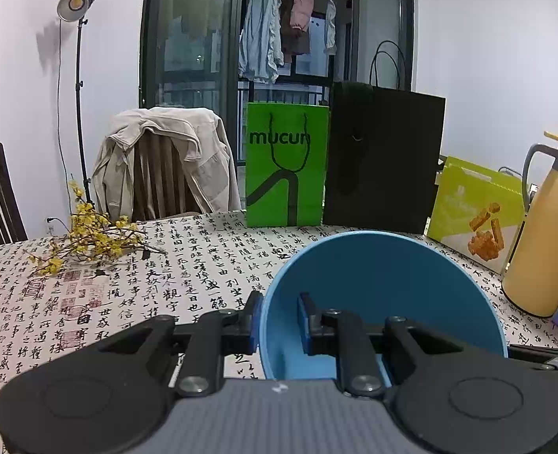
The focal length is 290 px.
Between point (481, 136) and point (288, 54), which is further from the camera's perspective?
point (288, 54)

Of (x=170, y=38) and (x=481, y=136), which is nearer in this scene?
(x=170, y=38)

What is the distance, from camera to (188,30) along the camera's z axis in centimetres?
167.9

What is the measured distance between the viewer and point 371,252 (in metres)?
0.195

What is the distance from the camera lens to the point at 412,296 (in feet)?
0.645

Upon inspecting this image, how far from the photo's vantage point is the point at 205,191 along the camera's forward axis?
129.7 centimetres

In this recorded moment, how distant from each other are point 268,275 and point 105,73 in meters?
1.722

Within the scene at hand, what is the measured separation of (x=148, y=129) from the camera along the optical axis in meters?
1.141

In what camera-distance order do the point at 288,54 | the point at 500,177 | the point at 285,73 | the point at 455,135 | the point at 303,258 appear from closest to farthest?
the point at 303,258 → the point at 500,177 → the point at 455,135 → the point at 288,54 → the point at 285,73

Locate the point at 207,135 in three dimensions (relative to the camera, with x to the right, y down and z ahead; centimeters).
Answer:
(-31.4, -40.1, 122.4)

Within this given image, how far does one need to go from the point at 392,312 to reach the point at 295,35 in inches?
119.76

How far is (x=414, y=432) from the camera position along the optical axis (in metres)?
0.041

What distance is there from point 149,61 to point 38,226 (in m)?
1.270

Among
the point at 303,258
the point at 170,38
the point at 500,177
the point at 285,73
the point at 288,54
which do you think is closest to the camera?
the point at 303,258

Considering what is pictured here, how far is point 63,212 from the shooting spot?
5.299ft

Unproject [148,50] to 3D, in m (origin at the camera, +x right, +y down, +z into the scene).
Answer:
(-0.889, -1.190, 1.589)

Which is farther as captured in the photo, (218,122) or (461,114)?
(461,114)

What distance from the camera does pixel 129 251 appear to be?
21.85 inches

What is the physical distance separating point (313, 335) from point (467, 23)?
10.716 feet

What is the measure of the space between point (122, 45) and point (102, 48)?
14.6cm

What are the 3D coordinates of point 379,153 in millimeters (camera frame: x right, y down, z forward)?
(226, -165, 620)

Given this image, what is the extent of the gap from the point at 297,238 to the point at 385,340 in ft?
1.789

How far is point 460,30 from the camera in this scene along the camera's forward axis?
199.1cm
